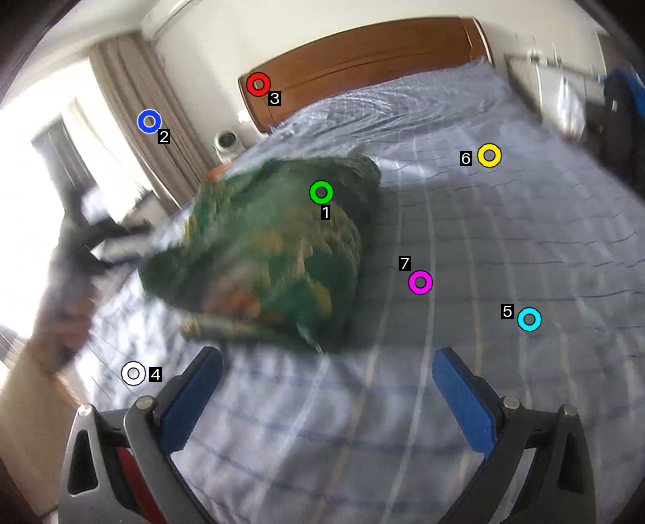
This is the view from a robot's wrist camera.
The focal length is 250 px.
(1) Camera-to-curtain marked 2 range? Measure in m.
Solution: 1.572 metres
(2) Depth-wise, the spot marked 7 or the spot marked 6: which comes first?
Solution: The spot marked 7
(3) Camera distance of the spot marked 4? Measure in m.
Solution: 0.331 metres
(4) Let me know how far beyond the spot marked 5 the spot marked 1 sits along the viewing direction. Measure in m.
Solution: 0.113 metres
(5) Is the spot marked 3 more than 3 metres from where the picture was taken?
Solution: No
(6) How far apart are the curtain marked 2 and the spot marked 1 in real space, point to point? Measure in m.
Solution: 2.547 metres
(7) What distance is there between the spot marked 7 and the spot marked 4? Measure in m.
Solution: 0.500 metres
